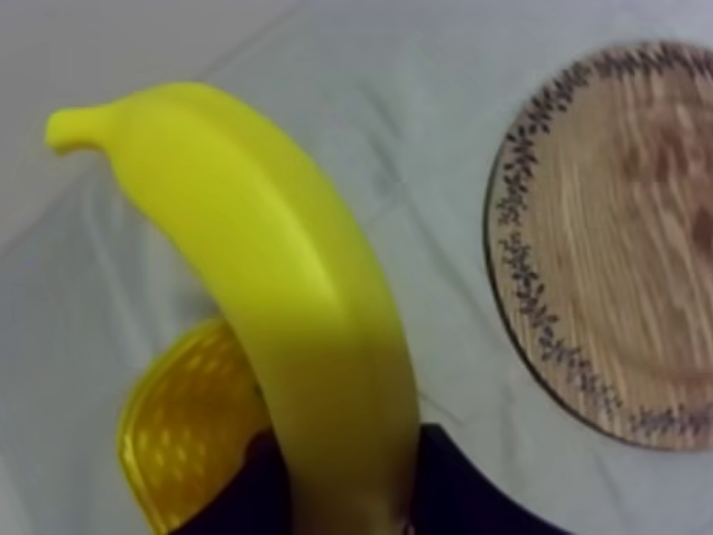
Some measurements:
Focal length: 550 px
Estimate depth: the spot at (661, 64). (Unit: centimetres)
39.8 centimetres
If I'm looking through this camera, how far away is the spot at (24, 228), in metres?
0.537 metres
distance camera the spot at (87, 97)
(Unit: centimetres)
45.0 centimetres
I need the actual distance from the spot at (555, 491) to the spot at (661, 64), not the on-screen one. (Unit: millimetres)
362 millimetres
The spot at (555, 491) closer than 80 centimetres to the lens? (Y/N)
Y
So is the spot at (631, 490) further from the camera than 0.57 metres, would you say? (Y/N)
N
